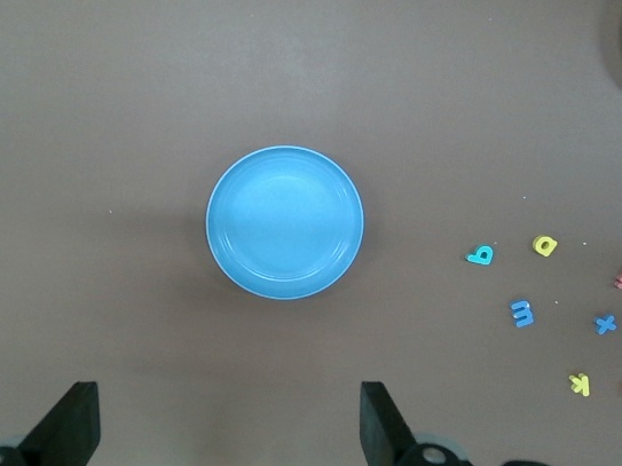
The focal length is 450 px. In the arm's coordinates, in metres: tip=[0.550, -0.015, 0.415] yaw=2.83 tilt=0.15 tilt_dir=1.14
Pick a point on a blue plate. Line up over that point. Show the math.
Blue plate: at (284, 210)
Going straight down, the gripper lands at: (256, 197)
Gap right in the picture ≈ 0.035 m
Gap up in the picture ≈ -0.017 m
Picture right, in the arm's axes = (cos(yaw), sin(yaw)) = (cos(2.83), sin(2.83)) = (-0.952, 0.307)
Picture up, in the arm's axes = (-sin(yaw), cos(yaw)) = (-0.307, -0.952)
Move = gap right × picture right + gap up × picture up = 0.035 × (-0.952, 0.307) + (-0.017) × (-0.307, -0.952) = (-0.028, 0.027) m
Goal = tip + move = (0.550, -0.015) + (-0.028, 0.027) = (0.522, 0.012) m
Distance to move = √((-0.028)² + 0.027²) = 0.039 m
Lined up before the move (within 0.02 m)? 0.039 ≥ 0.02, so no
